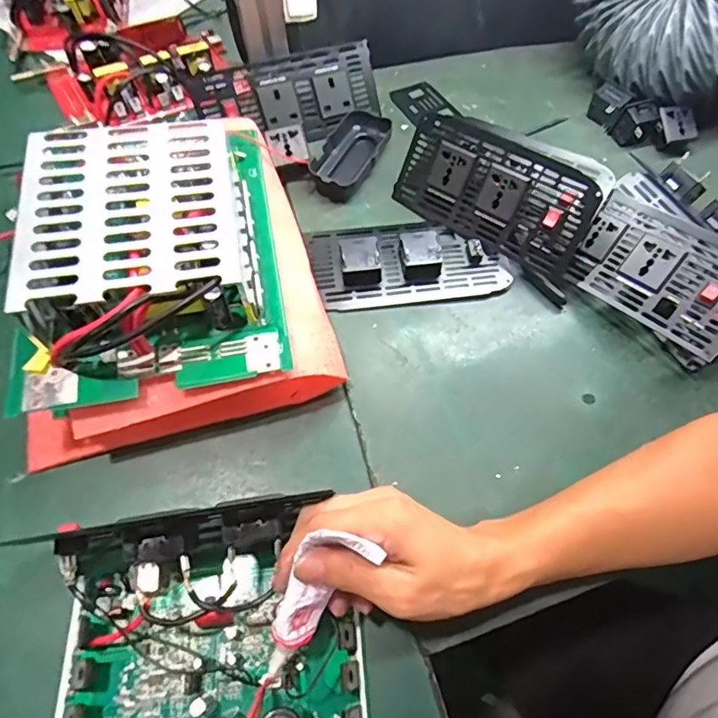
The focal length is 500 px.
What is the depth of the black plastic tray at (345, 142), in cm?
52.8
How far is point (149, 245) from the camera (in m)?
0.34
